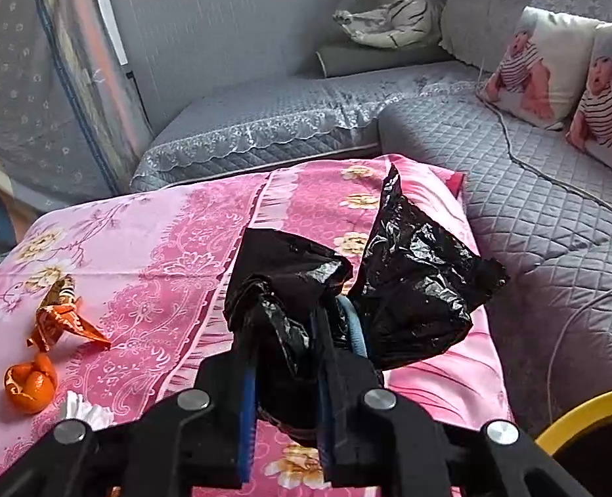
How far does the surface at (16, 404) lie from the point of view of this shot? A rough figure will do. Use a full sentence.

From where the picture was taken, the surface at (16, 404) is about 0.3m away.

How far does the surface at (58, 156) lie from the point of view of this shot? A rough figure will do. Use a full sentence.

From where the picture was taken, the surface at (58, 156) is about 1.9m away.

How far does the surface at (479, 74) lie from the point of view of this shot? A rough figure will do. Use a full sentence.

From where the picture was taken, the surface at (479, 74) is about 1.5m away.

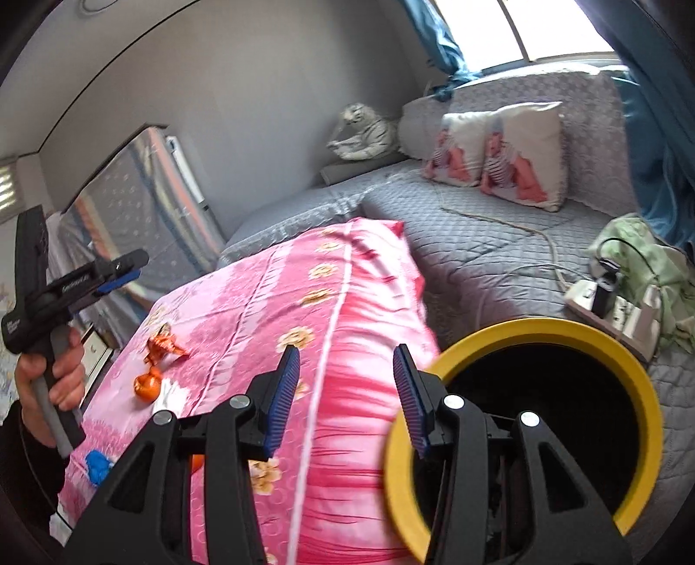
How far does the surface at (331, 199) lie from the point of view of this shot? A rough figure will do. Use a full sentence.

From where the picture was taken, the surface at (331, 199) is about 1.6m away.

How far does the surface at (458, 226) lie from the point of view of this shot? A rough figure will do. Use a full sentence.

From where the picture was taken, the surface at (458, 226) is about 0.7m away.

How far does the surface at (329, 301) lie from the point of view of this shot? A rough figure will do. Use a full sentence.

From where the picture was taken, the surface at (329, 301) is about 0.4m away.

